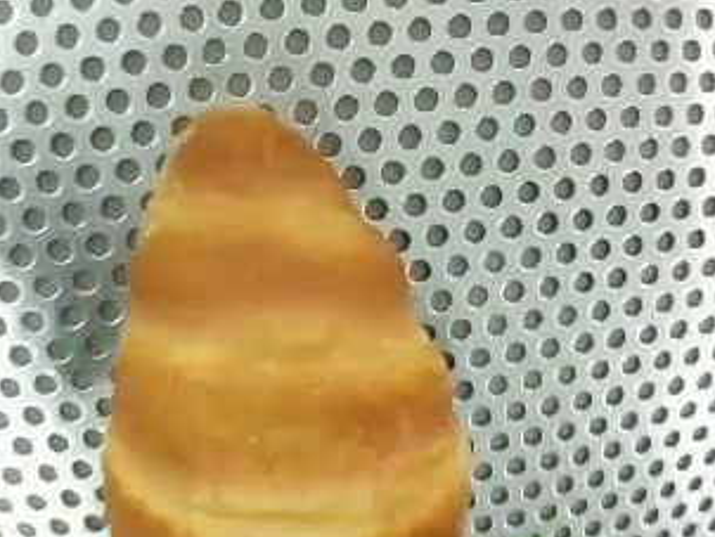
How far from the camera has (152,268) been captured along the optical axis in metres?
0.140

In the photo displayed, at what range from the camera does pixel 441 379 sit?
0.497 feet

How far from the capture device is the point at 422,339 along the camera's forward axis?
0.150 metres

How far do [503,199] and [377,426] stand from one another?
0.062 metres

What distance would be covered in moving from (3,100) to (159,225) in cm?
4.7

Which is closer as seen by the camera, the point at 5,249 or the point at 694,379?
the point at 5,249

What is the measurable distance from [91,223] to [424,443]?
0.078m

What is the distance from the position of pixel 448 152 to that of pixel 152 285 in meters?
0.068

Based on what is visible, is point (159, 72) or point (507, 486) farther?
point (507, 486)

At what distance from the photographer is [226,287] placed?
13.5cm

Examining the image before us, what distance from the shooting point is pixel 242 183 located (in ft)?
0.456

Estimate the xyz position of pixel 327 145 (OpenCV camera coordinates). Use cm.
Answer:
(-0.6, -2.5, 17.1)

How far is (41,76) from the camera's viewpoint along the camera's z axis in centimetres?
15.7

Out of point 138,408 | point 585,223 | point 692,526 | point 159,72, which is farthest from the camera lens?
point 692,526

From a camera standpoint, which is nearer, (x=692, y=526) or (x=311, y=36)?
(x=311, y=36)

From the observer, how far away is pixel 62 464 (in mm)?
176

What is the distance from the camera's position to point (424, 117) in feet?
0.559

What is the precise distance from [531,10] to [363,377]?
0.084 metres

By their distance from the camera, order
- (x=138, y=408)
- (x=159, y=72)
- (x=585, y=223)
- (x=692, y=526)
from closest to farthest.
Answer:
(x=138, y=408)
(x=159, y=72)
(x=585, y=223)
(x=692, y=526)

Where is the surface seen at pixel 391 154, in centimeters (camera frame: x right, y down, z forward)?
(0.7, -2.3, 17.1)

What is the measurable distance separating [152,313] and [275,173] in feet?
0.101

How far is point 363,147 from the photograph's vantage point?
17.2cm

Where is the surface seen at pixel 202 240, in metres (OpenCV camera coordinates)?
(-0.025, -0.005, 0.137)
